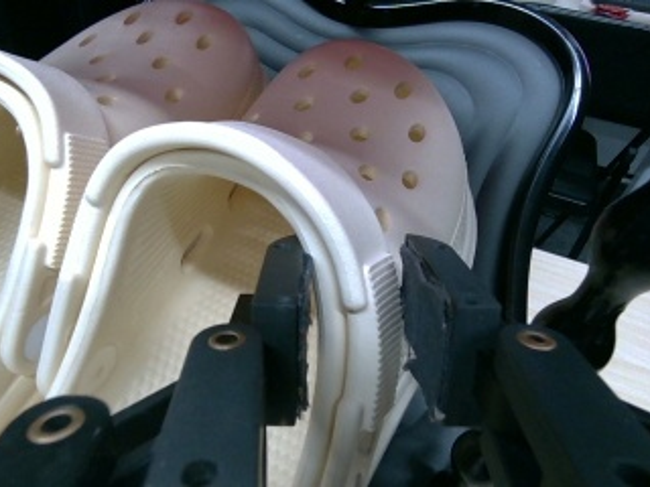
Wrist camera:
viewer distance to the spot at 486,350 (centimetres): 7.6
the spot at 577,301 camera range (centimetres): 8.2
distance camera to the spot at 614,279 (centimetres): 8.1
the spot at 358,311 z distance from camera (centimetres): 9.2
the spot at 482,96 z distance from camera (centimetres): 24.9
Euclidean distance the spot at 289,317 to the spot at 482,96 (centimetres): 22.0
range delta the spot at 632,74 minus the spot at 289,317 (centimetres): 81.2
